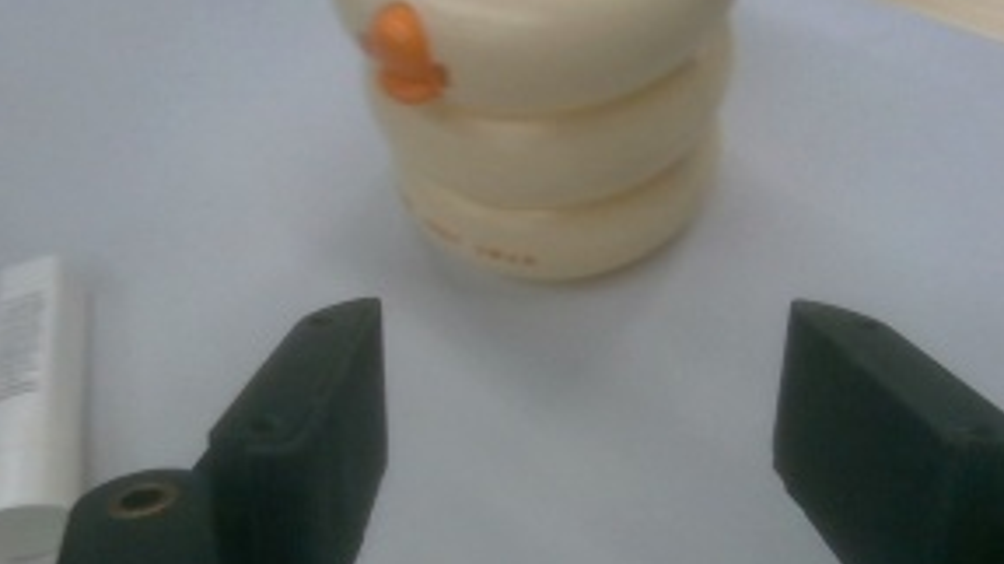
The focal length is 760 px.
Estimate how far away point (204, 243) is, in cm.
25.6
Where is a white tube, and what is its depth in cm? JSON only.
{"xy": [26, 488], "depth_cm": 18.5}
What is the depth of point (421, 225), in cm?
22.9
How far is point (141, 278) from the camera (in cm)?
25.1
